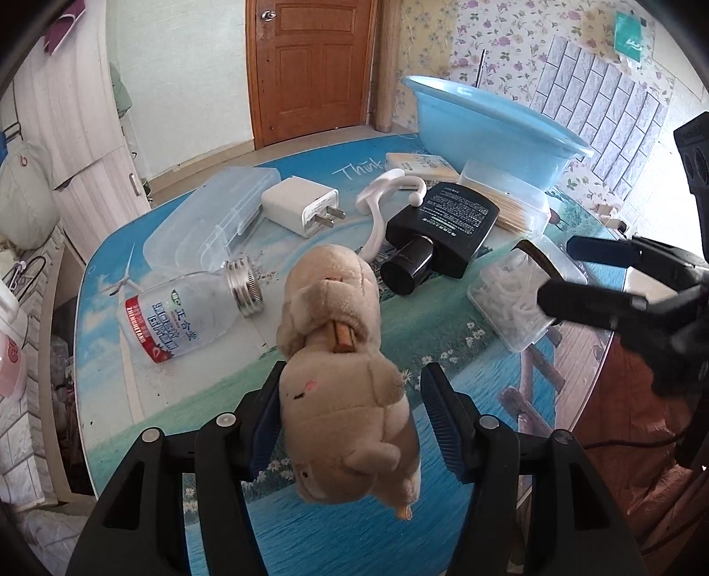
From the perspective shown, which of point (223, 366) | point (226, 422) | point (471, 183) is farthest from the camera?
point (471, 183)

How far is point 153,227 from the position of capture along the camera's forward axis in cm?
19.9

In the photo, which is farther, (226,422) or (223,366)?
(223,366)

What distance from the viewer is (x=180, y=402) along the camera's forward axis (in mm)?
112

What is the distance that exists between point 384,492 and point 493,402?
80mm

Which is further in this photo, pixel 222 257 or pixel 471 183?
pixel 471 183

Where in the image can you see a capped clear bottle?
(186, 314)

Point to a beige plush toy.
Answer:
(336,301)

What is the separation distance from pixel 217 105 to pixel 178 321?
1.588 m

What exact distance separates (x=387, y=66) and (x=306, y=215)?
1905 millimetres

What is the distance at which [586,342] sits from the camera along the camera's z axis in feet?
0.474

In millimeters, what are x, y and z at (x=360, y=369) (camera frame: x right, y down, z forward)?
(1, 23, 84)

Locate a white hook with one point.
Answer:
(380,208)

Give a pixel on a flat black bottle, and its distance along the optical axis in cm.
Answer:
[443,226], 16.7 cm

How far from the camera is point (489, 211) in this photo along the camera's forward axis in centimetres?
18.6

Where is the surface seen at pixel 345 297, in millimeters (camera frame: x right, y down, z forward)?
(-4, 0, 96)

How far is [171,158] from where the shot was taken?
43.93 inches

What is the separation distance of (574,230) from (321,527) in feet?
1.174

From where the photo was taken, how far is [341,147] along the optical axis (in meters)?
0.298

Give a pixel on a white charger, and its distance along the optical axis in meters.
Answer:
(301, 208), 0.170 meters

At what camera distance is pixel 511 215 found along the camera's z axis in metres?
0.201

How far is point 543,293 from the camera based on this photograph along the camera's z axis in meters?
0.099

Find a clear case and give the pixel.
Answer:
(212, 217)
